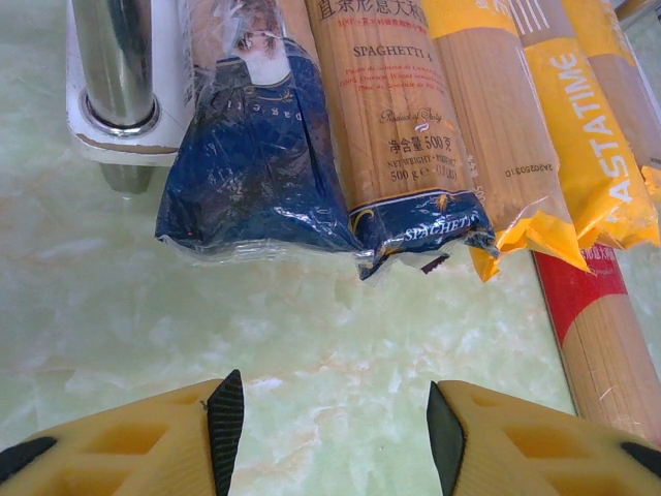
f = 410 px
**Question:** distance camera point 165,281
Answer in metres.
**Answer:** Its depth is about 0.220 m.

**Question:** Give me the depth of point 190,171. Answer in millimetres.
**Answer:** About 153 mm from the camera.

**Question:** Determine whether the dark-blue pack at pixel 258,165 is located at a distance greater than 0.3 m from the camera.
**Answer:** No

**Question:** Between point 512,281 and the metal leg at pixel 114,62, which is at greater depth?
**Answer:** That's point 512,281.

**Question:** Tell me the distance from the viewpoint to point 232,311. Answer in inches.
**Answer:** It's about 9.1 in away.

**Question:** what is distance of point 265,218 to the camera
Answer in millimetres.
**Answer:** That's 151 mm.

